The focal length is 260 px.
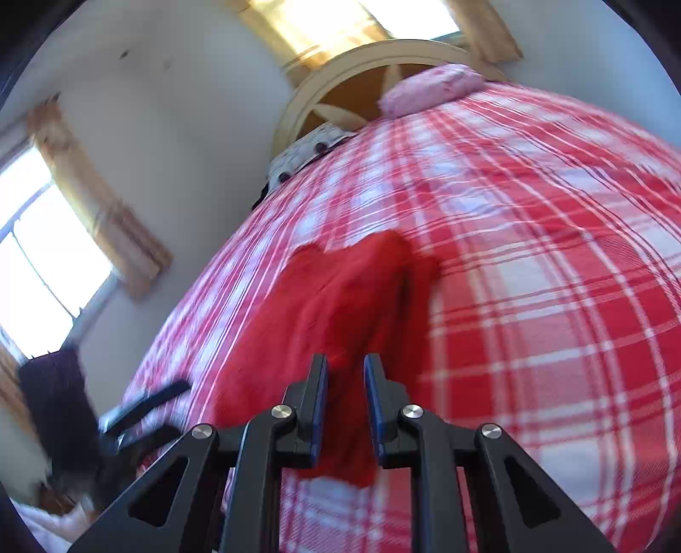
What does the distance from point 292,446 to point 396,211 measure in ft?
1.319

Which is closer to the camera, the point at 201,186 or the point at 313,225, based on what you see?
the point at 313,225

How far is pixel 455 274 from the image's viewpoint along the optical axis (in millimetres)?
235

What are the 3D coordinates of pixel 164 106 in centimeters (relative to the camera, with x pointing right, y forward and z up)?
(-166.5, 152.3, 173.7)

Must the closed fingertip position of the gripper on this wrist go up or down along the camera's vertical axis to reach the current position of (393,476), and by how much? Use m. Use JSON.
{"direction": "down", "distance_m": 0.088}

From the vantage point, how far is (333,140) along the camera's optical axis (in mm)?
1300

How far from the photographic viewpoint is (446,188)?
1.222 feet

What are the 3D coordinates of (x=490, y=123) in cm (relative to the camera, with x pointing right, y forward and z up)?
(38.4, 49.4, 44.2)

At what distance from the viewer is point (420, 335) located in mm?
205

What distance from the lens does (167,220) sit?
1556 millimetres

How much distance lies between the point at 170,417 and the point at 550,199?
2.222ft

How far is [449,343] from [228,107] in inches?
91.38

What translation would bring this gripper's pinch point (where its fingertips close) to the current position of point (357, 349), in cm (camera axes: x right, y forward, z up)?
(1.0, 6.3, -0.5)

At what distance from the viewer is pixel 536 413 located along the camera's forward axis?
11.6cm

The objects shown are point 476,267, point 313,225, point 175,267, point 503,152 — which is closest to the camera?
point 476,267

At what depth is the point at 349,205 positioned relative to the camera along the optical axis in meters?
0.544

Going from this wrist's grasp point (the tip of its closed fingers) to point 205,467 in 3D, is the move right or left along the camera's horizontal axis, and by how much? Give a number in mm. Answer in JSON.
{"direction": "left", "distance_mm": 39}

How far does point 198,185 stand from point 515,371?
2.359 meters

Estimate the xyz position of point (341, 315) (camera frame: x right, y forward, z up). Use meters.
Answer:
(-0.001, 0.192, -0.016)

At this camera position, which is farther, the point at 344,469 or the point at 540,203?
the point at 540,203

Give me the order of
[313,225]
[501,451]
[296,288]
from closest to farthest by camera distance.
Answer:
[501,451]
[296,288]
[313,225]

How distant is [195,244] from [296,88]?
4.508 feet

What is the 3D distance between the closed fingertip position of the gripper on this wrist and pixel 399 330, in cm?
8.9

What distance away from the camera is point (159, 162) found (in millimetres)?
1513

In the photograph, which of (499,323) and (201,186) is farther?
(201,186)

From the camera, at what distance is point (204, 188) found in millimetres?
1878

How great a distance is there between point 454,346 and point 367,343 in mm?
68
